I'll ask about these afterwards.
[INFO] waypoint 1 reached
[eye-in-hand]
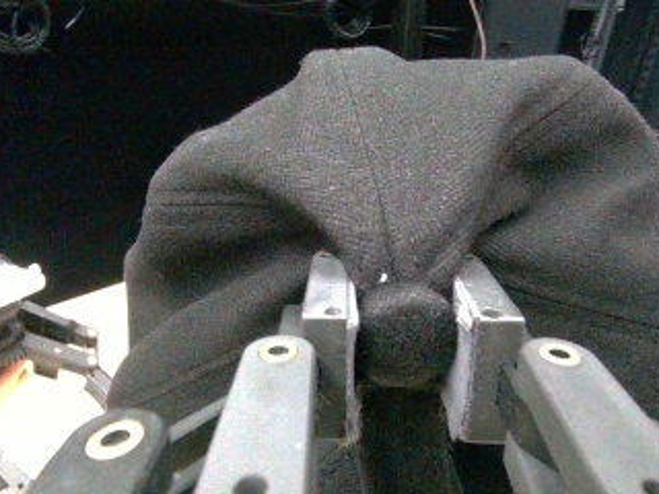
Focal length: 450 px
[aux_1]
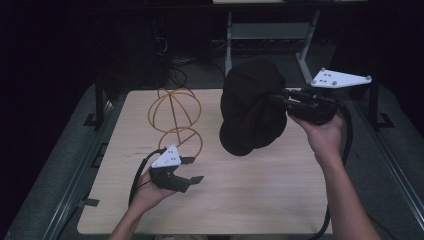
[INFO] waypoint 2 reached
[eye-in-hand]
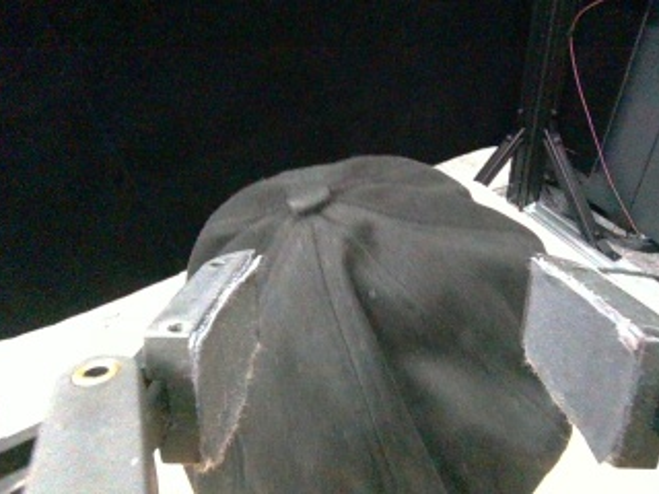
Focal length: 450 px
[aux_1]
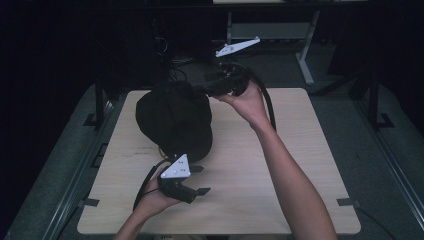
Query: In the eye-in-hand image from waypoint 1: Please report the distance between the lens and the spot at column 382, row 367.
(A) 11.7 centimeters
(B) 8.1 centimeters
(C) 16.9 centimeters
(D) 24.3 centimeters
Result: (B) 8.1 centimeters
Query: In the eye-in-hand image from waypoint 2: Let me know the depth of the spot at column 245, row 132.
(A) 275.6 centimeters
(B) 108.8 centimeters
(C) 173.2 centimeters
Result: (B) 108.8 centimeters
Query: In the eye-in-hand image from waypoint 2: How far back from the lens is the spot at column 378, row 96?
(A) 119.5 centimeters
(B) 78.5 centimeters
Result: (A) 119.5 centimeters
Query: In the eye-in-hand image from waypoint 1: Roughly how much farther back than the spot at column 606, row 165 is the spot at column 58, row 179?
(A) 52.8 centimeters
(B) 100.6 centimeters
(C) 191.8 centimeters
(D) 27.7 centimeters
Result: (B) 100.6 centimeters
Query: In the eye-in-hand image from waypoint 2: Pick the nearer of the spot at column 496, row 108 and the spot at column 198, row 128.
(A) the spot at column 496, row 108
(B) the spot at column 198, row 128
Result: (B) the spot at column 198, row 128
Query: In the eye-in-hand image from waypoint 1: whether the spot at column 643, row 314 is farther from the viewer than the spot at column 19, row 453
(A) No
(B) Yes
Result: (A) No
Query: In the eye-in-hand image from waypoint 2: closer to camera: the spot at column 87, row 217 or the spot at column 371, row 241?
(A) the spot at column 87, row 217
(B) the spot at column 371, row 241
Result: (B) the spot at column 371, row 241
